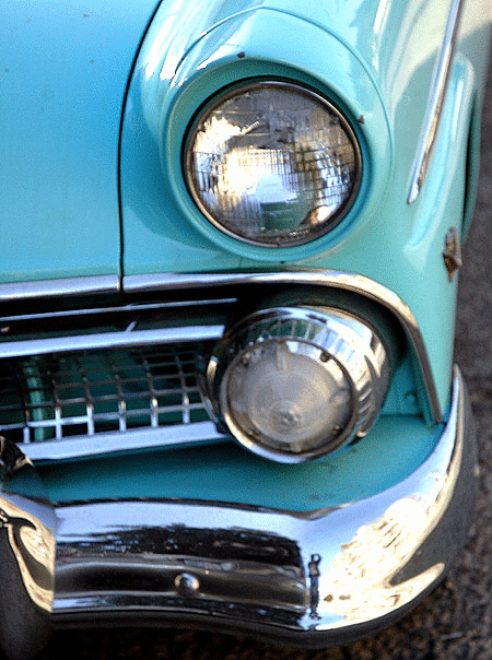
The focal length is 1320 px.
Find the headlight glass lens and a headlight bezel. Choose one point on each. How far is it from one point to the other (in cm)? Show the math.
Headlight glass lens: pixel (273, 165), depth ≈ 132.3 cm
Headlight bezel: pixel (300, 92), depth ≈ 129.1 cm
Gap across the image ≈ 7.2 cm
Depth gap = 132.3 − 129.1 = 3.2 cm
Total distance = √(gap across the image² + depth gap²) = √(7.2² + 3.2²) = 7.9 cm
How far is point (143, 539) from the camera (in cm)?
139.3
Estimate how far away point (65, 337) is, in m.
1.411
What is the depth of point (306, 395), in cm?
135.9
